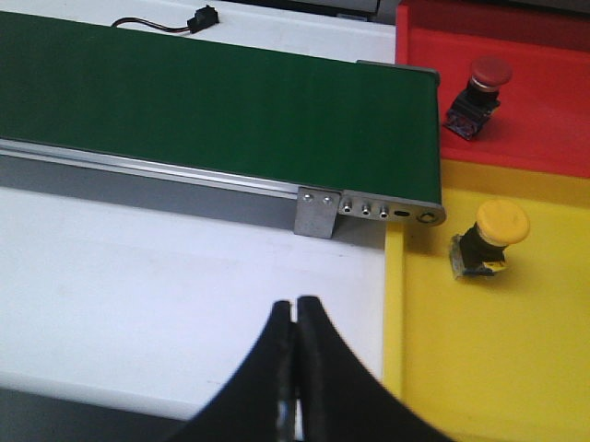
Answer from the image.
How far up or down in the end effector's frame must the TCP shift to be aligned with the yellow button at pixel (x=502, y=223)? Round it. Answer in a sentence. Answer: The gripper's vertical error to the yellow button at pixel (x=502, y=223), expressed in its own frame, is 5 cm down.
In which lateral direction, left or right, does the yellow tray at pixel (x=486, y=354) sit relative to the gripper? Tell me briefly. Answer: Right, that's it.
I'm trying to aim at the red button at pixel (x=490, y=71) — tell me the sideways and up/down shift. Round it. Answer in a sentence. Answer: Slide 18 cm to the right and 4 cm up.
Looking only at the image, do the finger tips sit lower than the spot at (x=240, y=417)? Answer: No.
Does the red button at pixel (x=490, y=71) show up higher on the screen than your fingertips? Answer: Yes.
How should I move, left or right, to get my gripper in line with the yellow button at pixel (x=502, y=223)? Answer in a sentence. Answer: The answer is right.
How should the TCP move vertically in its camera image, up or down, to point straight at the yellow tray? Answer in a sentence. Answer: The answer is down.
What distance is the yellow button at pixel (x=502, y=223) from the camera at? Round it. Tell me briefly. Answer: Roughly 33 cm.
